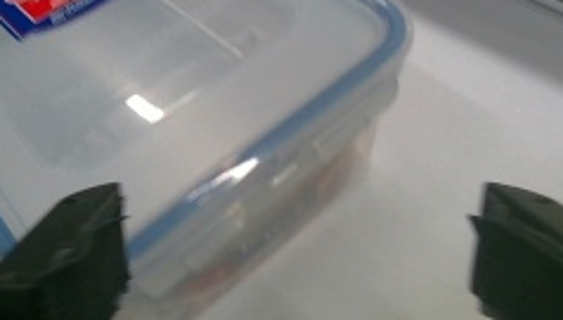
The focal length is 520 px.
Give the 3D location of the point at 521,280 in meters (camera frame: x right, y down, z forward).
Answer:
(0.038, 0.019, 0.082)

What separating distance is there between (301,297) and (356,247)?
2.6 centimetres

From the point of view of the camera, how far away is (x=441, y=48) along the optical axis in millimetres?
233

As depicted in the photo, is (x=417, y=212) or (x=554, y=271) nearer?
(x=554, y=271)

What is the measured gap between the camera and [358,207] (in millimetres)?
188

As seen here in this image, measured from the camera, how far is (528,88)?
0.217 meters

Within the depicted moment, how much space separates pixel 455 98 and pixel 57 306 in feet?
0.617

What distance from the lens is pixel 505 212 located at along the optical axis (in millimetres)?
88

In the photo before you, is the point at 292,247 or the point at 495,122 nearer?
the point at 292,247

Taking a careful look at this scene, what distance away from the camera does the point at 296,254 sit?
17.9 cm

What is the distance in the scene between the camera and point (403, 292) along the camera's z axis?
169mm

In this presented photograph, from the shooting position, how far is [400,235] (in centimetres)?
18.1

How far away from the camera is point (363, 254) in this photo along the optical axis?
177 mm

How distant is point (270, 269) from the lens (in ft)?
0.577

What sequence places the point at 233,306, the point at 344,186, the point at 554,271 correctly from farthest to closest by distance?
1. the point at 344,186
2. the point at 233,306
3. the point at 554,271

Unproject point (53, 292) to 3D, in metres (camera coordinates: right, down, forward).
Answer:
(-0.028, 0.016, 0.062)

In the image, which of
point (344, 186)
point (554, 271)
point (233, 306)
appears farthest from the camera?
point (344, 186)

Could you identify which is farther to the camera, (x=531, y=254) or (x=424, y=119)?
(x=424, y=119)

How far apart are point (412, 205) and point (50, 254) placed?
0.144 metres

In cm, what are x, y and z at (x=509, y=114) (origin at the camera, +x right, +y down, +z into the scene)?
(9.0, -1.8, 20.9)

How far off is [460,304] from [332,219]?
5.1cm

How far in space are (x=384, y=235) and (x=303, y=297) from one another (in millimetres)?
36
